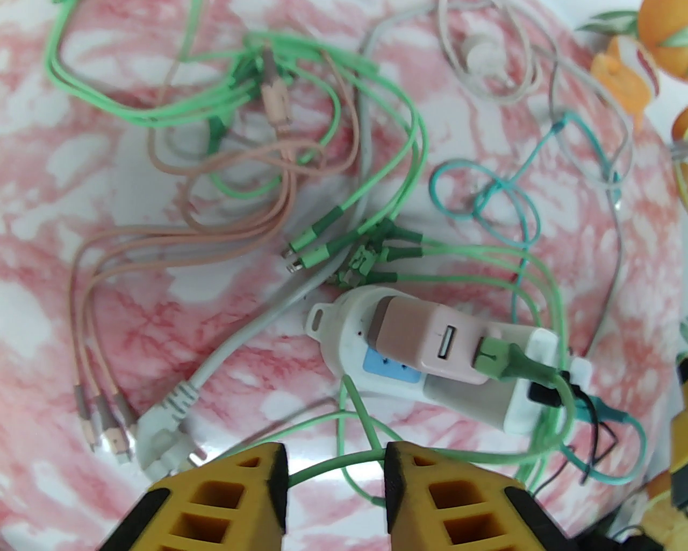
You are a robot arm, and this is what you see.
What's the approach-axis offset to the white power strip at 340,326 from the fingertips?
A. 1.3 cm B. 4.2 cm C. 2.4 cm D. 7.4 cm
D

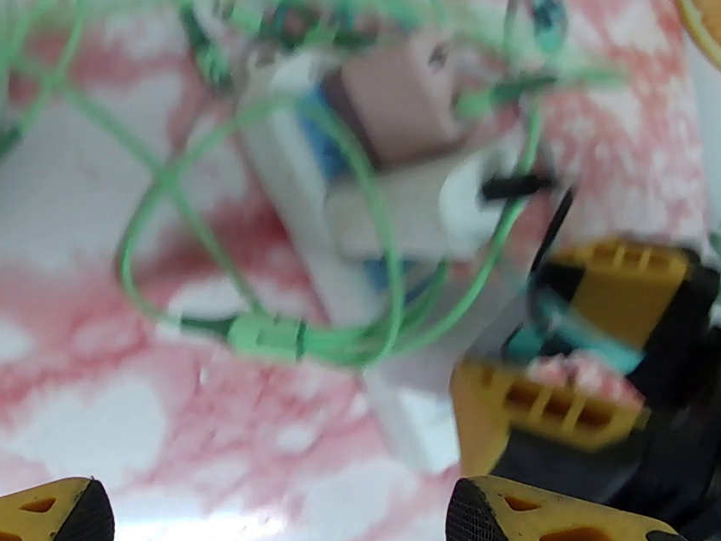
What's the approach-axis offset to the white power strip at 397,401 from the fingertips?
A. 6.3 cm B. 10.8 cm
B

